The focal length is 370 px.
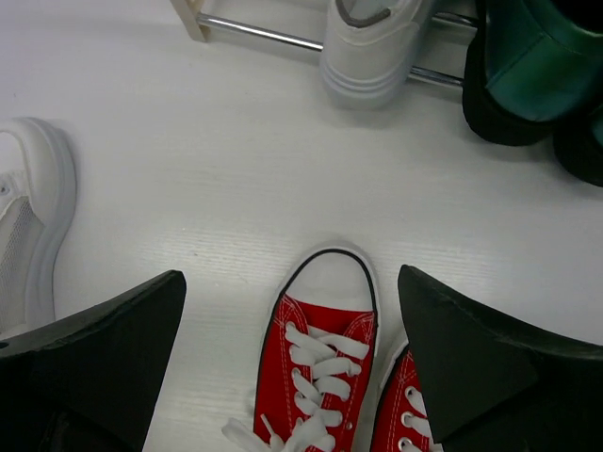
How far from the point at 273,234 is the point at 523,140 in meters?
0.209

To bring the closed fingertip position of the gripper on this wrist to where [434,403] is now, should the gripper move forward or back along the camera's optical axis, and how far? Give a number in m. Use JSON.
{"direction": "back", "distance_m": 0.041}

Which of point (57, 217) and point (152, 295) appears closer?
point (152, 295)

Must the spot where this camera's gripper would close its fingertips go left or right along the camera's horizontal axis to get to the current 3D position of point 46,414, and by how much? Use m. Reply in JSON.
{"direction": "left", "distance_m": 0.044}

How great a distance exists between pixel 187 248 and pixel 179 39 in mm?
209

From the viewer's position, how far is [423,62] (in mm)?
338

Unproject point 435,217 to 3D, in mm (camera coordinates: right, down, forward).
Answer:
(112, -9, 316)

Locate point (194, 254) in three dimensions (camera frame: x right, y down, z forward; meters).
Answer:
(-0.096, 0.023, 0.329)

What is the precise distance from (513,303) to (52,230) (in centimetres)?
39.9

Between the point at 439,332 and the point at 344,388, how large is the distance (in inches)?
6.19

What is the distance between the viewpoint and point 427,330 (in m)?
0.114

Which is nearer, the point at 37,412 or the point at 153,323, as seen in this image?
the point at 37,412

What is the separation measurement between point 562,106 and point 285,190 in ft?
0.693

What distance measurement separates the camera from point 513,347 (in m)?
0.069

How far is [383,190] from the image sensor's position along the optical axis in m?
0.323

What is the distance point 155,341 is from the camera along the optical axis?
0.120m

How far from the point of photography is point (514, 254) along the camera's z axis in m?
0.305

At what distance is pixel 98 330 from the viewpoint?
87mm

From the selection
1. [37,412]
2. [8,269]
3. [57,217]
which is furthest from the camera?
[57,217]

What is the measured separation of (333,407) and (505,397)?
19.0 centimetres

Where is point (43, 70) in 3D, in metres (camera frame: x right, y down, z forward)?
(-0.264, -0.161, 0.373)

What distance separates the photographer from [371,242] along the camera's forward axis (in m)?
0.317

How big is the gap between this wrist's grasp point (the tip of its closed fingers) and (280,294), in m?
0.142

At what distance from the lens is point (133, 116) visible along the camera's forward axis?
35.6cm

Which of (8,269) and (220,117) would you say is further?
(220,117)

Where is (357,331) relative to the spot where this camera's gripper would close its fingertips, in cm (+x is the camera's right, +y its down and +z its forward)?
(4.3, 5.3, 11.2)

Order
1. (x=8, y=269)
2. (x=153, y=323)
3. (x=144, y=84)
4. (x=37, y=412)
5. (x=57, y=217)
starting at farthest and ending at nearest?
(x=144, y=84), (x=57, y=217), (x=8, y=269), (x=153, y=323), (x=37, y=412)
